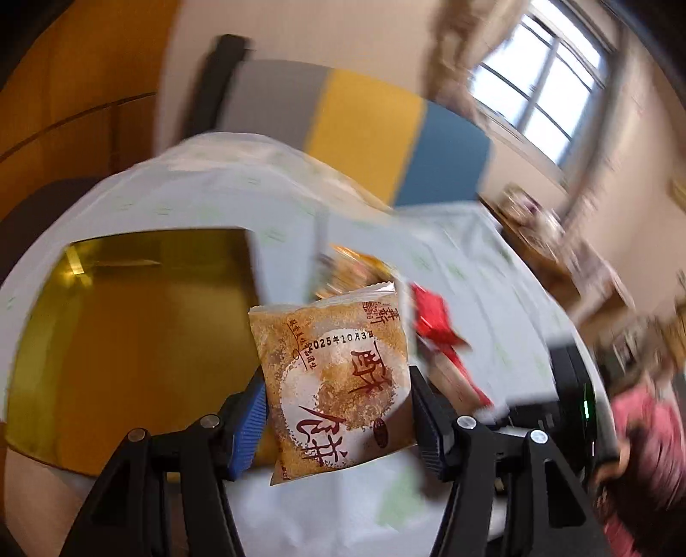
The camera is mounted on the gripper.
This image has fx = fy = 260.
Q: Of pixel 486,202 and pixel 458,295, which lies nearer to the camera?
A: pixel 458,295
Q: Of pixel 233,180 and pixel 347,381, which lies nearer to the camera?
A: pixel 347,381
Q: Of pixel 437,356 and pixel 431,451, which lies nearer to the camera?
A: pixel 431,451
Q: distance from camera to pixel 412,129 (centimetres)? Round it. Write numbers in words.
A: eighty-two centimetres
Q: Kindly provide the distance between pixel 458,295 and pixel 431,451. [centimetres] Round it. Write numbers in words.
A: forty-three centimetres
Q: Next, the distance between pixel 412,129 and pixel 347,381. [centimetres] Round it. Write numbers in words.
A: one hundred three centimetres
